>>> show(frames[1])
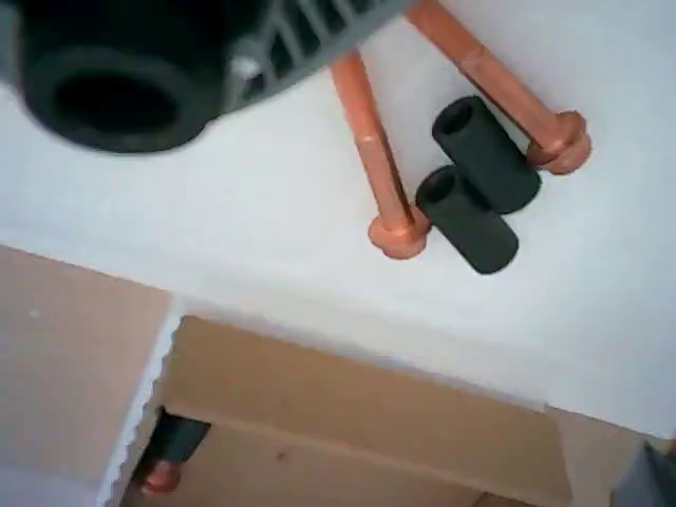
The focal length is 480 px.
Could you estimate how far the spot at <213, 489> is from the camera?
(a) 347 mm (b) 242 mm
b
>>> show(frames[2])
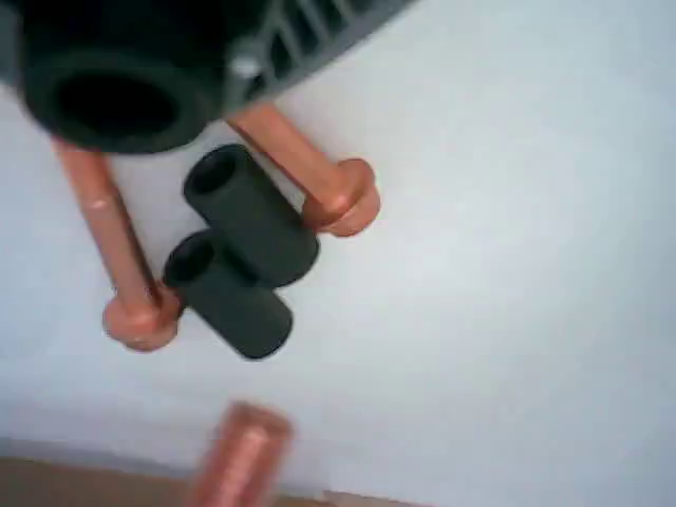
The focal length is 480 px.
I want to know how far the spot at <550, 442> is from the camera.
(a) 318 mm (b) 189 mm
b
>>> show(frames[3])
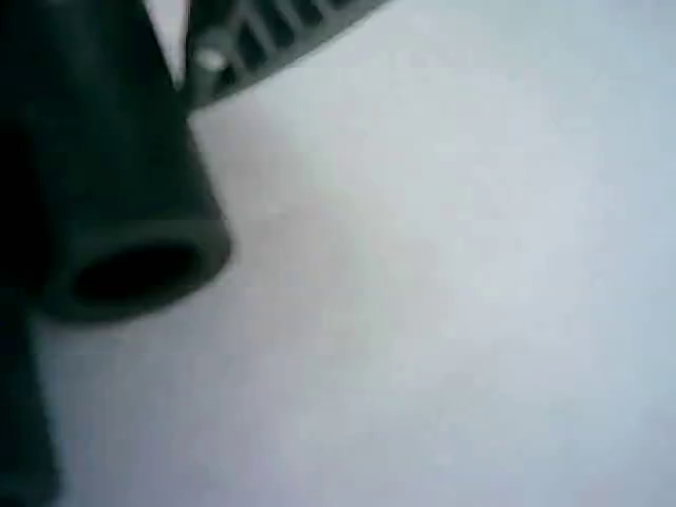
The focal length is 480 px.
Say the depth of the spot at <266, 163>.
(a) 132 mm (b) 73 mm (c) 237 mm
a
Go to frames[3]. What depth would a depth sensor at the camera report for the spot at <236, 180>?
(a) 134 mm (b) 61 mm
a
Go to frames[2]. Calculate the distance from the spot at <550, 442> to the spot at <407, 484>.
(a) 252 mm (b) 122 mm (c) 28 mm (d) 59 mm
d
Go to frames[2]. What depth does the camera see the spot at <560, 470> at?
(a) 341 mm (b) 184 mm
b
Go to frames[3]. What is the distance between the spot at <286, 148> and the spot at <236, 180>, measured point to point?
17 mm
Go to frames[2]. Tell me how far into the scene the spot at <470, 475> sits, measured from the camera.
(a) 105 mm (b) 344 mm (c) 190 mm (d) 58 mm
c
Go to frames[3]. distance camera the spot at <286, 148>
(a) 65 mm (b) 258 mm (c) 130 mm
c
